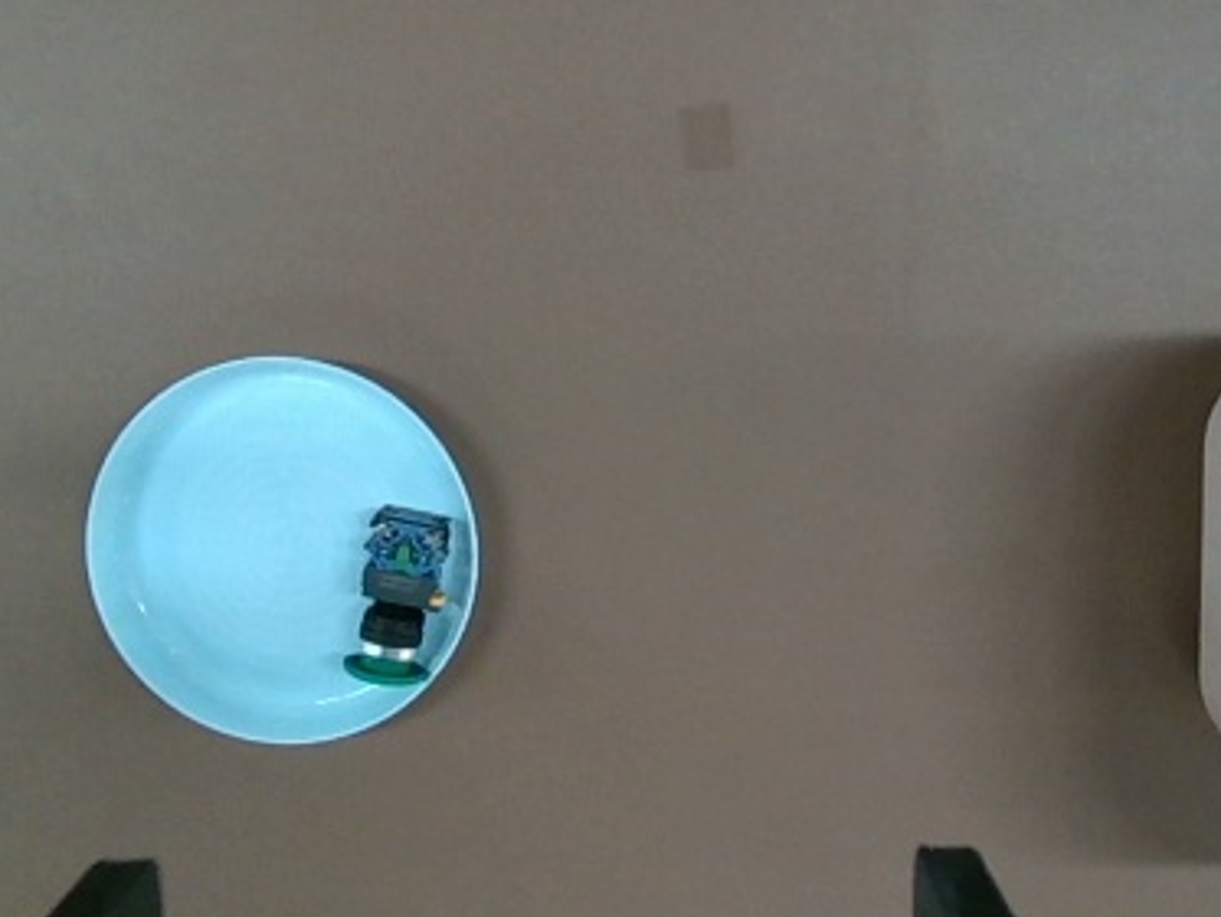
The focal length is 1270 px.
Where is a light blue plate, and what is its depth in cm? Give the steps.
Location: (240, 492)
Edge pixels: (281, 358), (281, 741)
Size in the image = 741 − 358 = 383 px
True size ≈ 18.2 cm
Depth = focal length × true size ÷ size in the image = 1270 × 18.2 ÷ 383 = 60.3 cm
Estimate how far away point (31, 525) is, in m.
0.612
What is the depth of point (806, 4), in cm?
57.5
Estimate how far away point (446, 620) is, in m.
0.594
